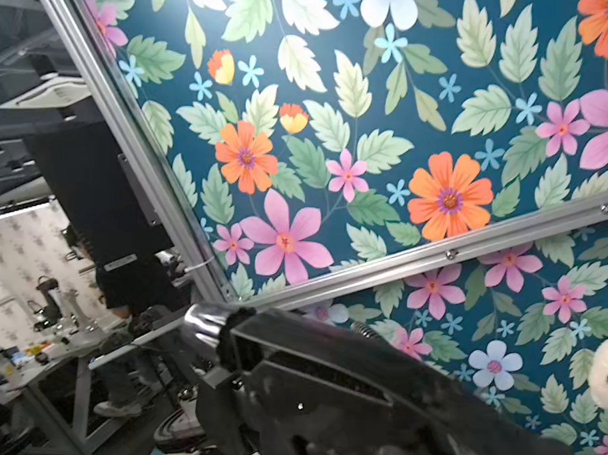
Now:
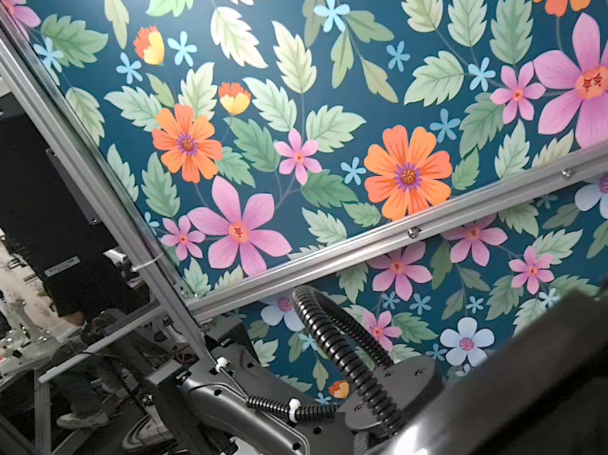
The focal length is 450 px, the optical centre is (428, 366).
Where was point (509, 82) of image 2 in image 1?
[555, 118]
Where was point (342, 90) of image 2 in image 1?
[394, 117]
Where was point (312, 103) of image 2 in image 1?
[365, 127]
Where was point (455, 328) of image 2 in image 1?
[484, 350]
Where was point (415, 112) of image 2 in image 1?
[461, 141]
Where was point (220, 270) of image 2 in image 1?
[264, 276]
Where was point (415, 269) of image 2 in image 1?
[450, 290]
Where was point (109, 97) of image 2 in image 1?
[180, 111]
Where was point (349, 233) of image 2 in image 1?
[389, 250]
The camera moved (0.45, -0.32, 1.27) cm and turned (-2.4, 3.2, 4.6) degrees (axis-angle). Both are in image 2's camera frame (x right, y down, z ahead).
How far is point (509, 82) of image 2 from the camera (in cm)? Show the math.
Same point in image 1: (555, 118)
Lens distortion: small, but non-square pixels can throw off triangulation
Depth ≈ 54.0 cm
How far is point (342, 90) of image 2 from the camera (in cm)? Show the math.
Same point in image 1: (394, 117)
Lens distortion: small, but non-square pixels can throw off triangulation
Depth ≈ 55.2 cm
